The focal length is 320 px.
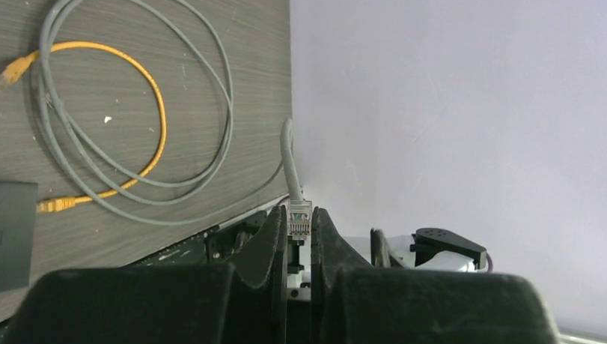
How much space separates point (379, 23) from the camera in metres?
0.766

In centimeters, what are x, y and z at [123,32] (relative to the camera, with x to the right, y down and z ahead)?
(-22.9, -17.6, 40.7)

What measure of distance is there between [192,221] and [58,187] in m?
0.213

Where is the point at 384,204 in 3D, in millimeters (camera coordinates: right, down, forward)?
(207, 84, 826)

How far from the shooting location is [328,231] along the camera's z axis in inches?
4.18

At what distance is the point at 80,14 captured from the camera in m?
0.360

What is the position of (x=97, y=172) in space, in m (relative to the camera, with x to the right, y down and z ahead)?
(-0.241, 0.000, 0.374)

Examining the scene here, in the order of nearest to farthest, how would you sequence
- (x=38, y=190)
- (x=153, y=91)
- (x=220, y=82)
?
(x=38, y=190), (x=153, y=91), (x=220, y=82)

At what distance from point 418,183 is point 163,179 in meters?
0.578

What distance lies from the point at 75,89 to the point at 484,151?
2.483ft

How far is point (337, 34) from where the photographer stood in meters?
0.807

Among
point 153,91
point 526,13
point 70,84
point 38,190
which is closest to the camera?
point 38,190

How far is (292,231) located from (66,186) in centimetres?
35.7

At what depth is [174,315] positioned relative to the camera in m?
0.031

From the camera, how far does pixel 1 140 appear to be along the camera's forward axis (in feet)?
0.982

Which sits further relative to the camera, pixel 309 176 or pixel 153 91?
pixel 309 176

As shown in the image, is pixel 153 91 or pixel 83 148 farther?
pixel 153 91

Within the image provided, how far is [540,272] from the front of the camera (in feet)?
2.348

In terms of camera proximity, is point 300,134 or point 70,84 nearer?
point 70,84

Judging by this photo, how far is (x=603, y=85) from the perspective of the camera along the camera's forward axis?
62.9cm

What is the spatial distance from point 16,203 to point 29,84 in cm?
12.0

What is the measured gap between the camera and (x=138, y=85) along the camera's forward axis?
43.0cm

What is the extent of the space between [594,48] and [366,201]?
0.553m
